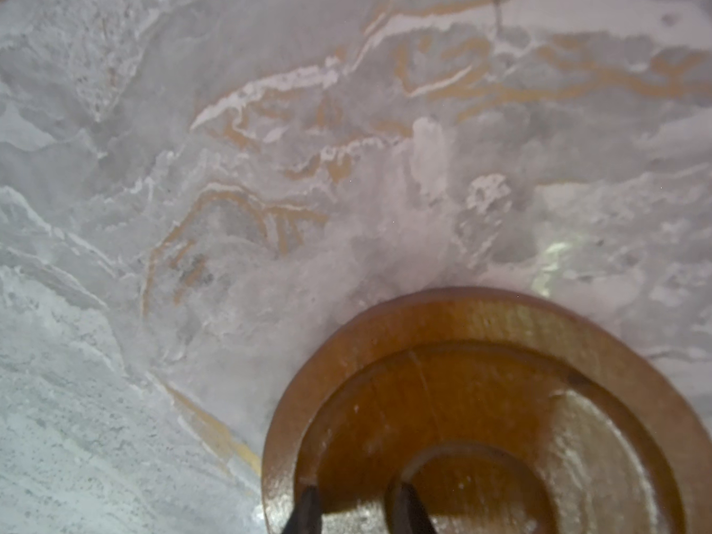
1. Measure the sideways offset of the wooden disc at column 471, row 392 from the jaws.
Close to 28 millimetres to the right.
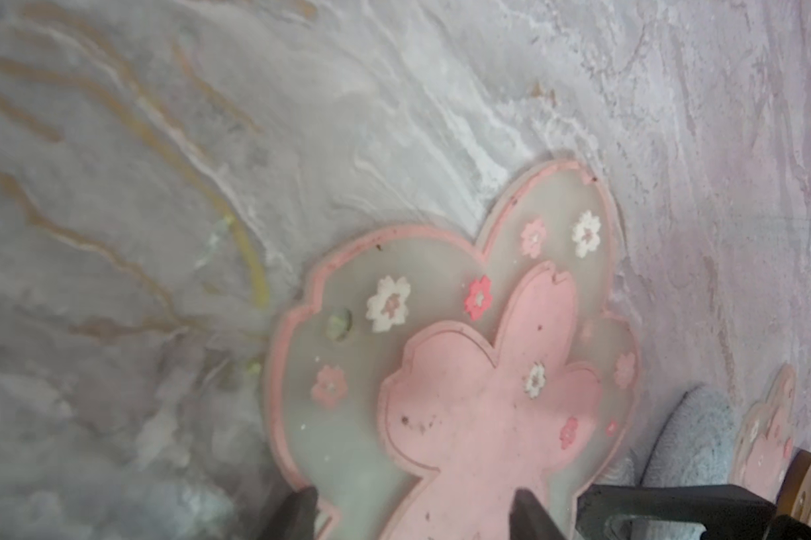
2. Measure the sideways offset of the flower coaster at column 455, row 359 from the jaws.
Close to 12 millimetres to the right.
